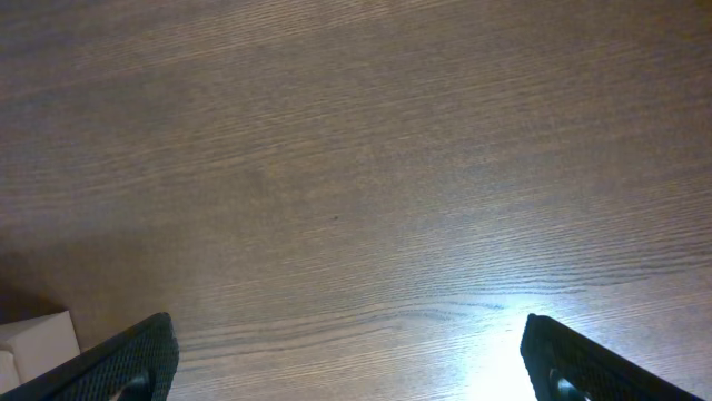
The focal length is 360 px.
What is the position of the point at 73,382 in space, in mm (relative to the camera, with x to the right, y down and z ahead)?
(-47, 31, 61)

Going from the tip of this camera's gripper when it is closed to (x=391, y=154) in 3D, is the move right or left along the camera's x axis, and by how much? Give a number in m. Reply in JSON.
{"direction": "right", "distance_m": 0.034}

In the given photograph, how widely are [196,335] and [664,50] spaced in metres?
0.490

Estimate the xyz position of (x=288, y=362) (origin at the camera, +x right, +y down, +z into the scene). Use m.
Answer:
(-0.059, 0.151, 0.334)

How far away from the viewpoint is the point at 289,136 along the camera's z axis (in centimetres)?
31.9

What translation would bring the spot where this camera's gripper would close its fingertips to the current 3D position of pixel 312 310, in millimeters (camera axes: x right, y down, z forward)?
(-37, 67, 235)

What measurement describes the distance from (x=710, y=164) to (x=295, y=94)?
0.374 metres

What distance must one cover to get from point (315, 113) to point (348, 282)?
0.154m

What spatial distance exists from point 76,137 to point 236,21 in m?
0.177

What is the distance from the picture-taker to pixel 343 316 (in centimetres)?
33.0

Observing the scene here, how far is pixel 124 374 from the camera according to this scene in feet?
0.240

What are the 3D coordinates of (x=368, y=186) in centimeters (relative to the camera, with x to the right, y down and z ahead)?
(1.4, -1.1, 32.2)

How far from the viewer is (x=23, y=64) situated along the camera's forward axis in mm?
316

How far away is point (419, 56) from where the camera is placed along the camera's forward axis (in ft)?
1.031

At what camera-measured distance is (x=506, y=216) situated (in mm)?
323

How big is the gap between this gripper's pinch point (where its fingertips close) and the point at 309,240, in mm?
234

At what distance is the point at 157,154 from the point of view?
1.052ft

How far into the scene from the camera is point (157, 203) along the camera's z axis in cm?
32.4

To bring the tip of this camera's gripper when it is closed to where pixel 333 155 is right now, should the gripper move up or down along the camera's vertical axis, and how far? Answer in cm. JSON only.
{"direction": "up", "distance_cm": 7.3}

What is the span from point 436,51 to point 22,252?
41.5cm

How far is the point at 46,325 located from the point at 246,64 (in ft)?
0.945

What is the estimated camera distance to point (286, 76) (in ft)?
1.035
